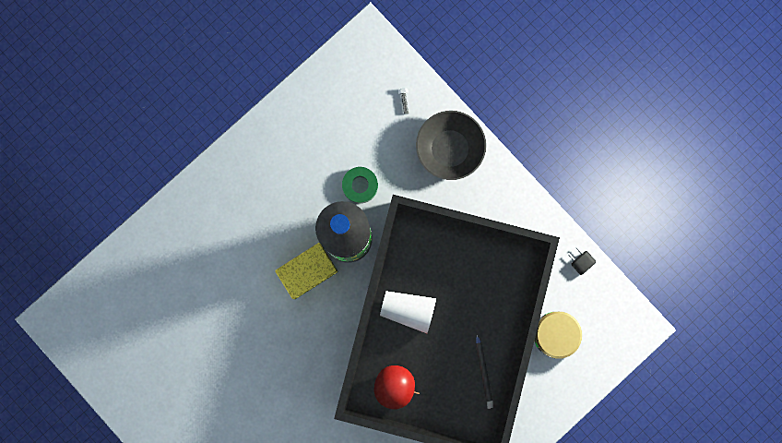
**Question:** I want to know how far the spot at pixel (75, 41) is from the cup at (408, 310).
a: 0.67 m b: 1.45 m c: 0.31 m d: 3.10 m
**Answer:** b

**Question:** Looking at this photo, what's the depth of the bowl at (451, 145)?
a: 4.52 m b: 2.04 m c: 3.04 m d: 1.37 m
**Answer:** b

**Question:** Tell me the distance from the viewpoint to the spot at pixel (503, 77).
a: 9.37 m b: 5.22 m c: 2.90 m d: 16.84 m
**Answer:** c

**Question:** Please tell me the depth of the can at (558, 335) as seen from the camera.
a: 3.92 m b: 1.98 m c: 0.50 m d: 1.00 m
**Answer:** b

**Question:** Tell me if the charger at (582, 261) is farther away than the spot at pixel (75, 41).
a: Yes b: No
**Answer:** b

